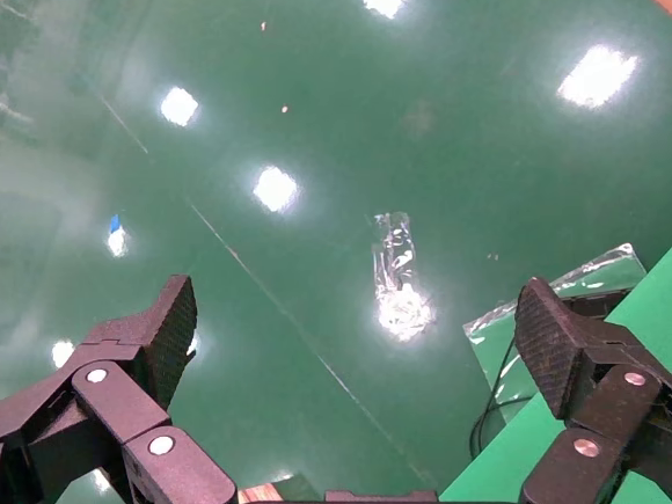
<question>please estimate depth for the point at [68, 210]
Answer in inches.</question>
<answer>~32.8 in</answer>
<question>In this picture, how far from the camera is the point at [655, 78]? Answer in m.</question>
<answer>~0.314 m</answer>
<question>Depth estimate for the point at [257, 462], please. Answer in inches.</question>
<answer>~18.2 in</answer>
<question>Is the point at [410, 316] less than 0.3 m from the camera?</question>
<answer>no</answer>
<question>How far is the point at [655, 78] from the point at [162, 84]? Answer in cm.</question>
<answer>~60.4 cm</answer>
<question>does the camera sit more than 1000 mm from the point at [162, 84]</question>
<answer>no</answer>
